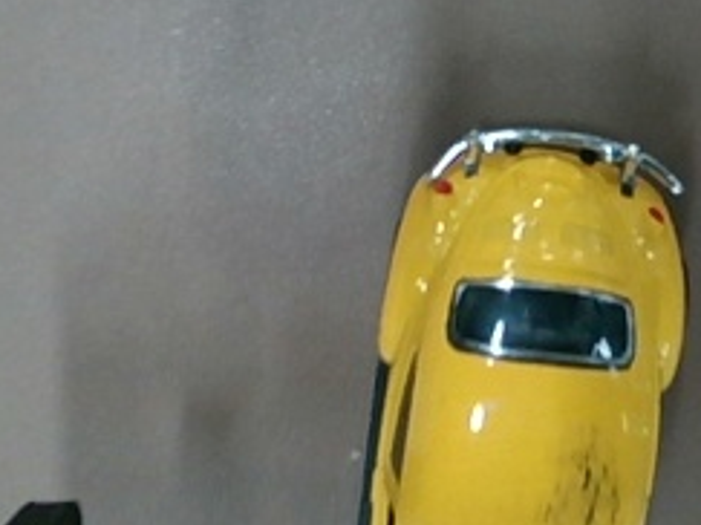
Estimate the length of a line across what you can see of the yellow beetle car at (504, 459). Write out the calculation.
Real span ≈ 4.1 cm
Edges: (370, 441), (653, 480)
Span in the image = √((653 - 370)² + (480 - 441)²) = 286 px
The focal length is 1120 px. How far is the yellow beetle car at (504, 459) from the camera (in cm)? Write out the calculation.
Distance = focal length · real span / span in the image = 1120 · 4.1 / 286 = 16.1 cm
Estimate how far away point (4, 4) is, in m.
0.177
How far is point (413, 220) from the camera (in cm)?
16.7
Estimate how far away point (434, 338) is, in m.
0.154
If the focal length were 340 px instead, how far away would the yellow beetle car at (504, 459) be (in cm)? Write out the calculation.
Distance = focal length · real span / span in the image = 340 · 4.1 / 286 = 4.9 cm
